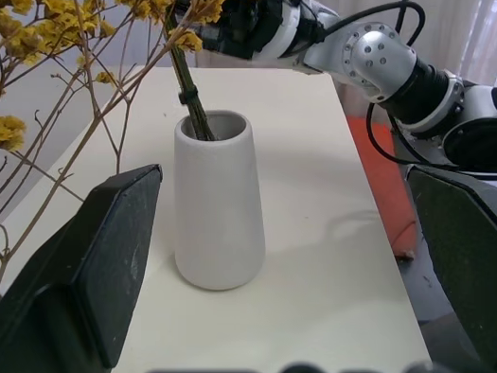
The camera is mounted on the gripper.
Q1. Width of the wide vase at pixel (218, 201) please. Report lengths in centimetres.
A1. approx. 6.9 centimetres

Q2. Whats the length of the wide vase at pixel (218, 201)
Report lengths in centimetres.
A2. approx. 15.2 centimetres

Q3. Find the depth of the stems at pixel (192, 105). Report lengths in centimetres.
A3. approx. 27.4 centimetres

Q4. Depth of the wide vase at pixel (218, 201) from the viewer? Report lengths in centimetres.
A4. approx. 28.5 centimetres

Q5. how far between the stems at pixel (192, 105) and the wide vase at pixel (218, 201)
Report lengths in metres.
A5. approx. 0.075 metres

